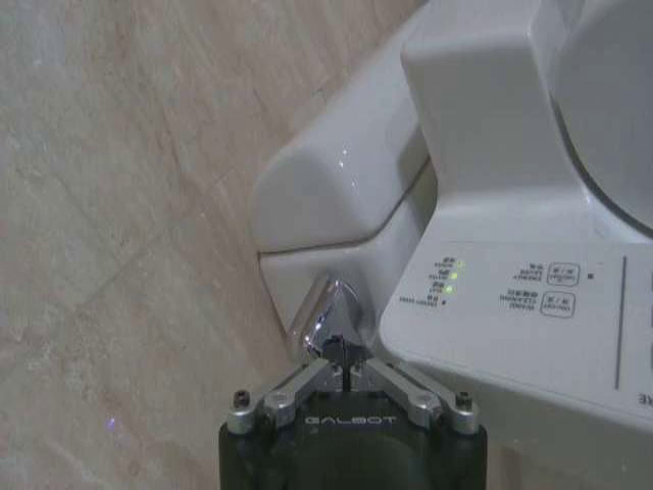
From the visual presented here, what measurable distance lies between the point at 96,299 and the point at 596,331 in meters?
0.364

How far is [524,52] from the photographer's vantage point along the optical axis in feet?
0.516

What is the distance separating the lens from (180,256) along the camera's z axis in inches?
13.93

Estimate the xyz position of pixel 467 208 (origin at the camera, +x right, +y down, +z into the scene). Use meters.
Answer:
(0.087, -0.020, 0.207)

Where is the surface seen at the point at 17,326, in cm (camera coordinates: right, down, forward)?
(-25.8, 4.7, 27.5)

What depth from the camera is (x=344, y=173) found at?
0.233 metres

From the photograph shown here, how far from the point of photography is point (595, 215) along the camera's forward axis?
0.164 meters

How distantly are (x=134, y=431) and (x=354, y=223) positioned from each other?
0.887 ft

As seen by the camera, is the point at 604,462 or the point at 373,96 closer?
the point at 604,462

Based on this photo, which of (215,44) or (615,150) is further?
(215,44)

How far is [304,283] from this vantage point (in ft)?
0.968

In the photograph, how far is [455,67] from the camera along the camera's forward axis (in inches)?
7.03

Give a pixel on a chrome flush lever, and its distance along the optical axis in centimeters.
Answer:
(329, 314), 24.3 centimeters

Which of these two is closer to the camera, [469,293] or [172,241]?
[469,293]

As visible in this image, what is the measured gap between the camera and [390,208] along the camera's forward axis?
9.57 inches

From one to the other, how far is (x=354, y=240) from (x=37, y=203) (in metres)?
0.271

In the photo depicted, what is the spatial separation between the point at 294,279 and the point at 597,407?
0.227 meters

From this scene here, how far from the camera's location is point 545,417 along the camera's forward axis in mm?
124
